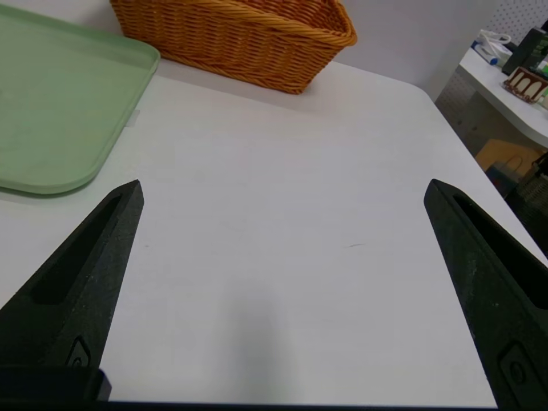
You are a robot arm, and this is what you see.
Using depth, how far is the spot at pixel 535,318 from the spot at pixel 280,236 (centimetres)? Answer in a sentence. The straight-line distance between the spot at pixel 535,318 and the spot at pixel 280,236 is 20.6 cm.
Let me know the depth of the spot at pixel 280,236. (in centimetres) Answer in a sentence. The image puts the spot at pixel 280,236 at a depth of 27.3 cm.
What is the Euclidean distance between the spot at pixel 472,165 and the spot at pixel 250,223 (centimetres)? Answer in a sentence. The Euclidean distance from the spot at pixel 472,165 to the spot at pixel 250,223 measures 32.1 cm.
